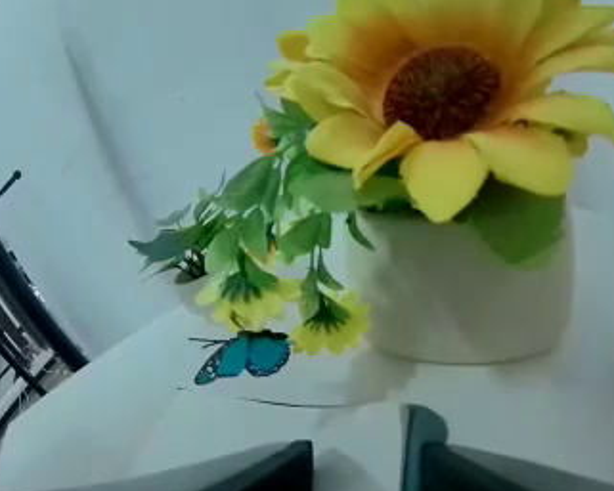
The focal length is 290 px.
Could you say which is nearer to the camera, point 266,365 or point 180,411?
point 266,365

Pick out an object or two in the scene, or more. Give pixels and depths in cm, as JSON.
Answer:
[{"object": "sunflower pot", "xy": [469, 281], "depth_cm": 10.1}]

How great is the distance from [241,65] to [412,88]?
0.549 meters

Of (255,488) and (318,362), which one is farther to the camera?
(318,362)

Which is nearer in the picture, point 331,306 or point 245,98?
point 331,306

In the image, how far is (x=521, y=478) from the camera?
0.046 meters

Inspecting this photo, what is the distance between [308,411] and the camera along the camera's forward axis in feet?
0.423

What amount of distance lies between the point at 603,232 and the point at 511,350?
179 millimetres

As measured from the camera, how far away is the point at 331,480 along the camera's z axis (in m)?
0.095

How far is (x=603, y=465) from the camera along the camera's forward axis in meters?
0.050

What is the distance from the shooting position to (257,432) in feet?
0.420

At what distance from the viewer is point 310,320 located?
10.8 centimetres

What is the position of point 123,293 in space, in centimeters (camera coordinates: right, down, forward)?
(-68.8, 15.3, 101.9)

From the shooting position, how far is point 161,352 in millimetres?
233

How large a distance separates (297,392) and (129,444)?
119 mm

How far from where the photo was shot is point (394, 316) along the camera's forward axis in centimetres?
12.7

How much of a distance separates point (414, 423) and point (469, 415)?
2.5 centimetres

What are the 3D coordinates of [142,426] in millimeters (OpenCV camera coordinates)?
(-113, 111, 159)
